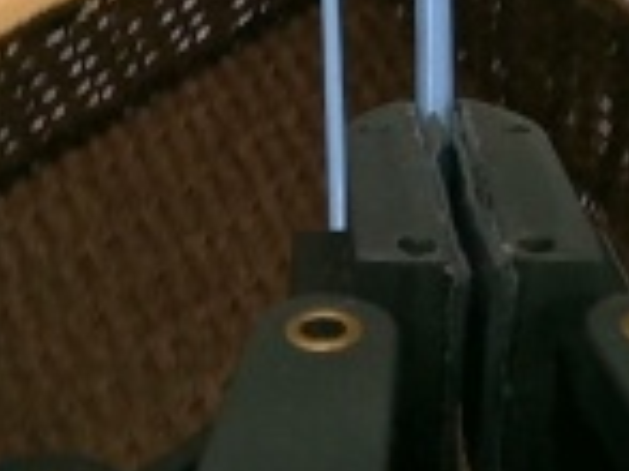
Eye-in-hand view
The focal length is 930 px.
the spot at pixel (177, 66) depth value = 411 millimetres
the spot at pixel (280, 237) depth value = 368 millimetres
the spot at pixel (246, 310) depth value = 356 millimetres
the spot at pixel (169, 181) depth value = 389 millimetres
